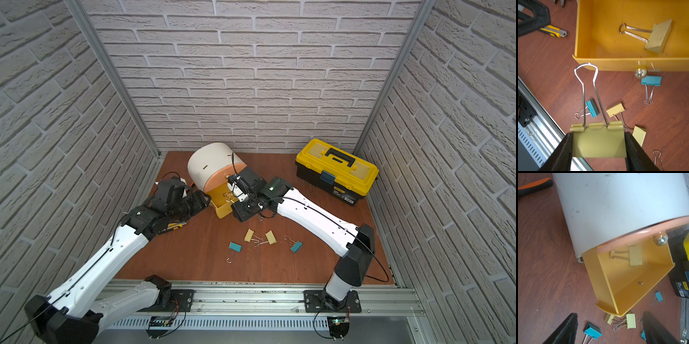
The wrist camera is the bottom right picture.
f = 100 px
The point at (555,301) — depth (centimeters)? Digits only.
25.8

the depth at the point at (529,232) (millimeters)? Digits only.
251

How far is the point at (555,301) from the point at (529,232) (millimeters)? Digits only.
171

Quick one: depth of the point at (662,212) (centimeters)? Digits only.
10.1

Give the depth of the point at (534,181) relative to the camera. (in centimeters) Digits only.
25.0

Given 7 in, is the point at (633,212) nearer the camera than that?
yes

